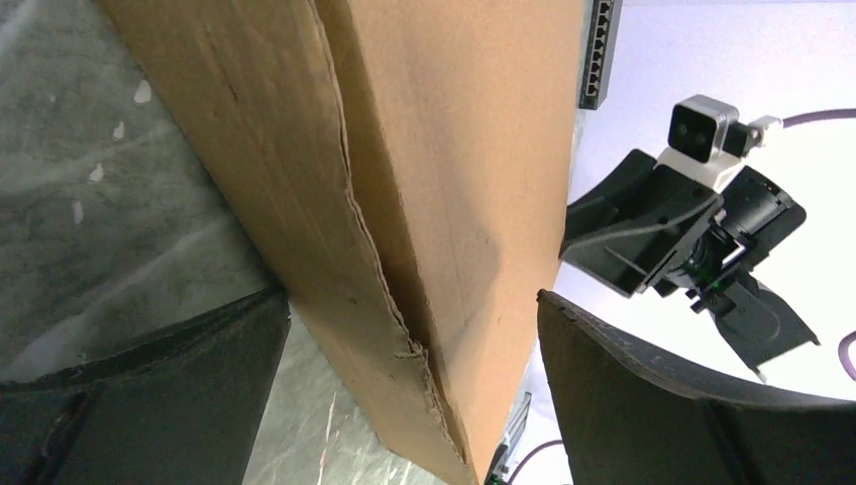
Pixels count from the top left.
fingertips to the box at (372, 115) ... 0.083 m
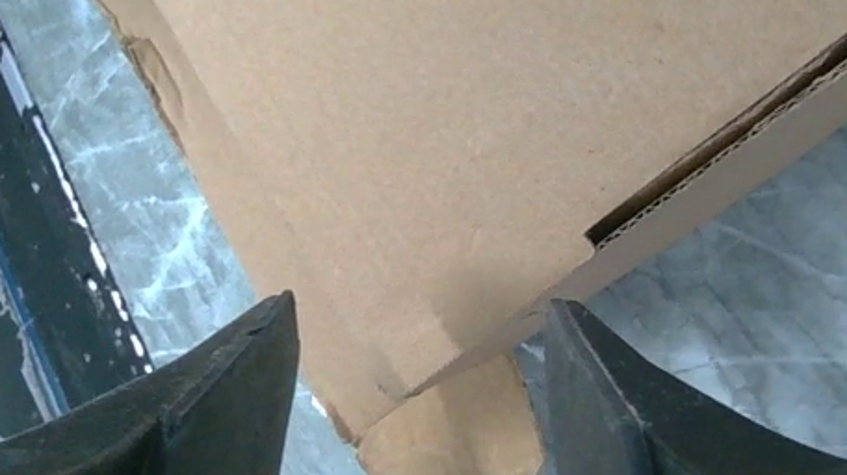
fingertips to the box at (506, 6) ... 0.063 m
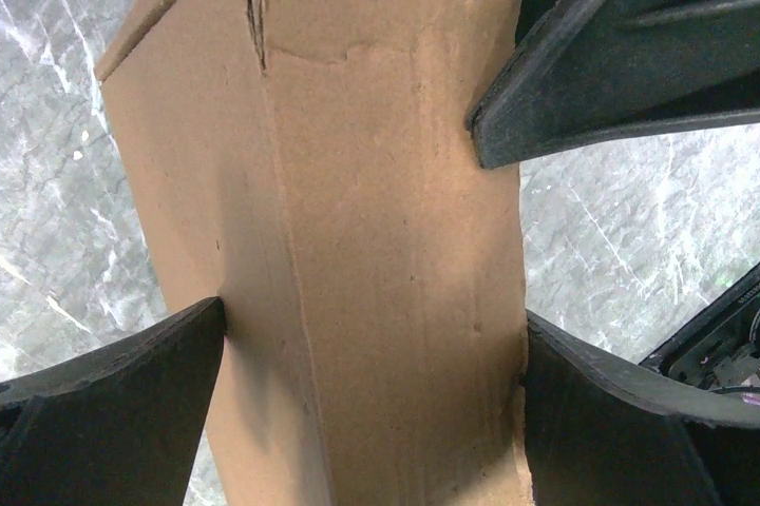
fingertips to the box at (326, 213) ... 0.072 m
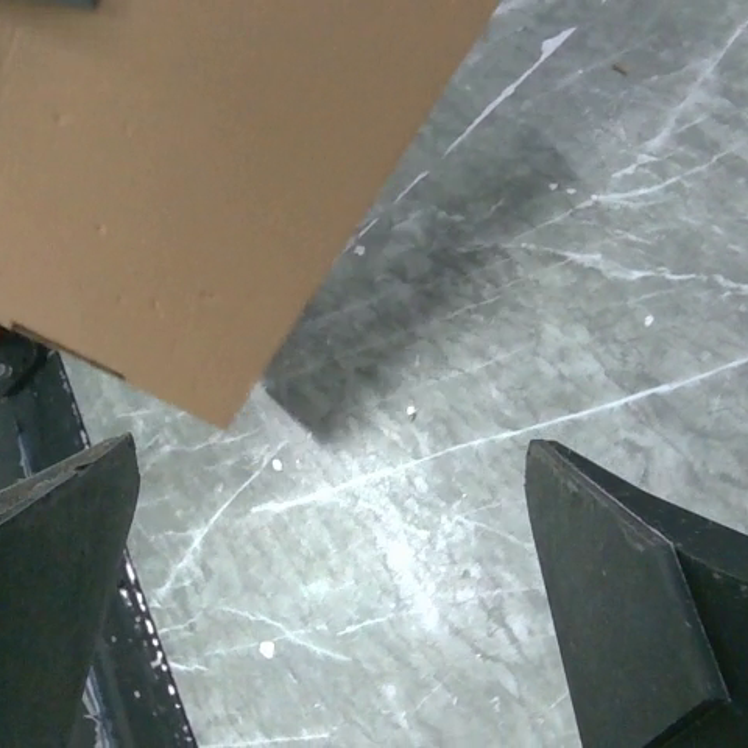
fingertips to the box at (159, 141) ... 0.213 m
